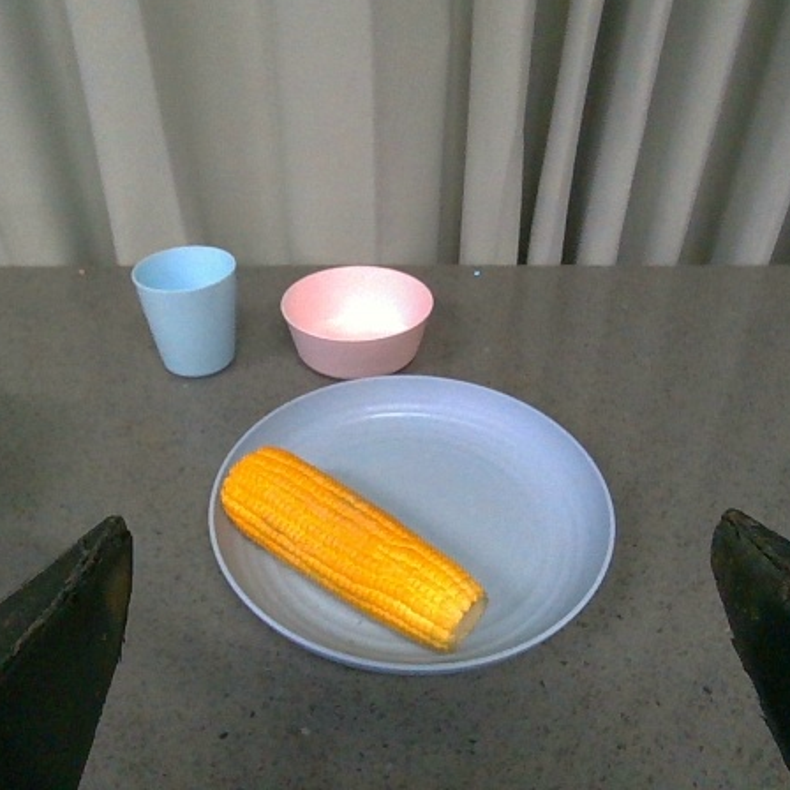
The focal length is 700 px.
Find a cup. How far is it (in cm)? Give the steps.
Position in the image: (203, 304)
Edges: (184, 247), (184, 376)
Apparent span = 376 − 247 = 129 px
True span ≈ 10.3 cm
Depth = focal length × true span / apparent span = 700 × 10.3 / 129 = 55.9 cm
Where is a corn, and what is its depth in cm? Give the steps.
Position in the image: (323, 529)
Edges: (232, 470), (474, 626)
Apparent span = √((474 − 232)² + (626 − 470)²) = 288 px
True span ≈ 15.6 cm
Depth = focal length × true span / apparent span = 700 × 15.6 / 288 = 37.9 cm
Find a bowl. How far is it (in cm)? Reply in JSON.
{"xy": [355, 318], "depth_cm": 61.4}
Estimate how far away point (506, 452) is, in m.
0.463
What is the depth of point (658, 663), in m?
0.345
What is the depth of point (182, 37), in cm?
61.7
